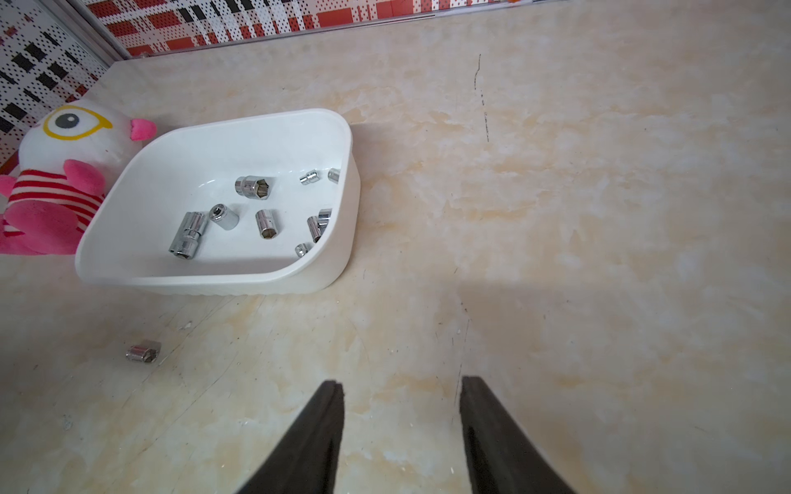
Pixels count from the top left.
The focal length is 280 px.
**Distance, please: fingertips to the loose socket @ [145, 353].**
Approximately 27.8 centimetres

